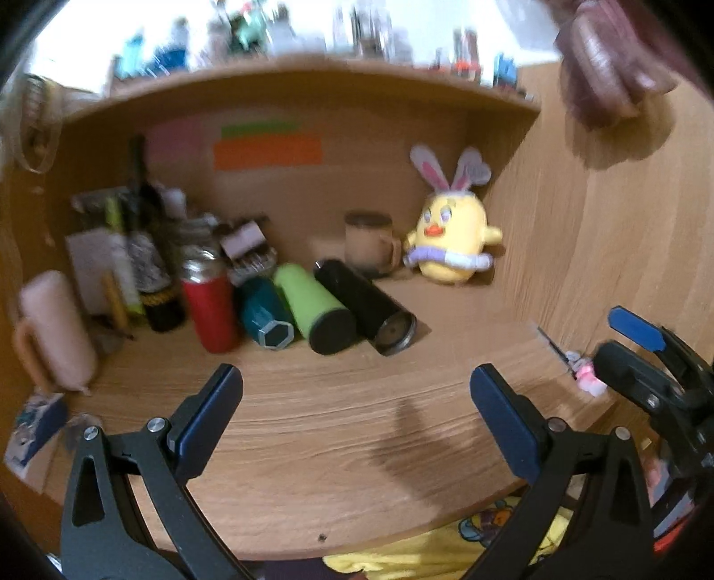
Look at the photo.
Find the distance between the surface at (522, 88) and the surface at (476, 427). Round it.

approximately 53 cm

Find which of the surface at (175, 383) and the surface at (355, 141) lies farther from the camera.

the surface at (355, 141)

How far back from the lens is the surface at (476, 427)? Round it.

approximately 24 cm

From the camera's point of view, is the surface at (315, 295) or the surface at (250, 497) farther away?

the surface at (315, 295)

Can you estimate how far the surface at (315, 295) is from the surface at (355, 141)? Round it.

approximately 32 cm

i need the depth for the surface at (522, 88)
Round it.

approximately 32 cm

